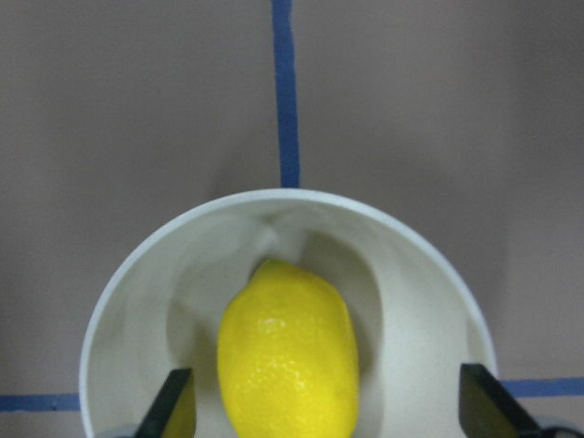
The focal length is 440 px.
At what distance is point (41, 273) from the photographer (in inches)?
9.14

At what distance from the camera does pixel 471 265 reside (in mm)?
215

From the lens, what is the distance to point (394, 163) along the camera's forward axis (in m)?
0.212

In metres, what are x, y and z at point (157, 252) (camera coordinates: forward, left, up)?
(0.165, 0.051, -0.013)

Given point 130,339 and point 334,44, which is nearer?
point 130,339

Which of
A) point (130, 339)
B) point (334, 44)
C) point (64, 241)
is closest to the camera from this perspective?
point (130, 339)

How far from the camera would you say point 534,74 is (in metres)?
0.202

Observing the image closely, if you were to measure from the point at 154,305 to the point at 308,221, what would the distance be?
0.081 m

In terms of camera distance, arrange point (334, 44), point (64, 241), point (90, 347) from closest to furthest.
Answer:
point (90, 347), point (334, 44), point (64, 241)

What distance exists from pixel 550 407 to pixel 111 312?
0.216 meters

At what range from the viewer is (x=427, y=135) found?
0.209 meters

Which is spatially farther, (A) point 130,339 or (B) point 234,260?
(B) point 234,260

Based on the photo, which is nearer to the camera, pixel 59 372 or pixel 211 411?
pixel 211 411

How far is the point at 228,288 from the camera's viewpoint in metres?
0.216

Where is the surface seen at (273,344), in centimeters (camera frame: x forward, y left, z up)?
(17.1, 0.7, -4.9)

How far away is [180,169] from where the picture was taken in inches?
8.66

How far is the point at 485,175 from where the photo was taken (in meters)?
0.209

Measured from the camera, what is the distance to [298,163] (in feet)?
0.707

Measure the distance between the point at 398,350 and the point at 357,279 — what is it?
3.9 centimetres

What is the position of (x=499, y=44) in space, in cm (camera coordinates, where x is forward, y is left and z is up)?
(20.2, -9.6, 8.1)

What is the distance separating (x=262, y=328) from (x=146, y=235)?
0.293ft

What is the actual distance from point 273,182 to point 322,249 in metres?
0.042

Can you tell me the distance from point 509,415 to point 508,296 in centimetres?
11.5
